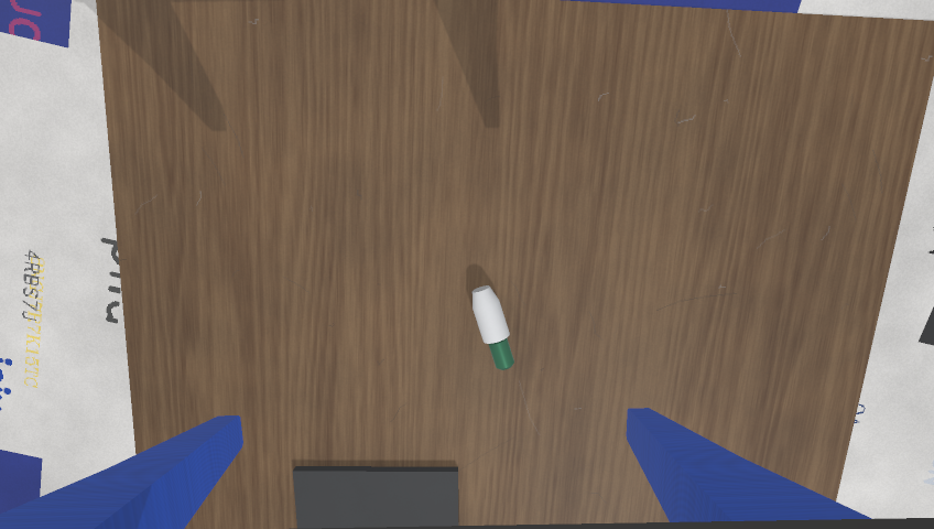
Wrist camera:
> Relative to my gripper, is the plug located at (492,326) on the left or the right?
Pretty sure it's right.
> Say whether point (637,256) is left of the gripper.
No.
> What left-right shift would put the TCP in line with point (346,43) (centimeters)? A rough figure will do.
4 cm left or so.
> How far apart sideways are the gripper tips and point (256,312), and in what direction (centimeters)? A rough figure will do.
Maybe 8 cm left.
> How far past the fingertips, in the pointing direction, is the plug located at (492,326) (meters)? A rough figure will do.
Something like 0.07 m.
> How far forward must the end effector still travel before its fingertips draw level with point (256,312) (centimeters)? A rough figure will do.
That'd be 9 cm.
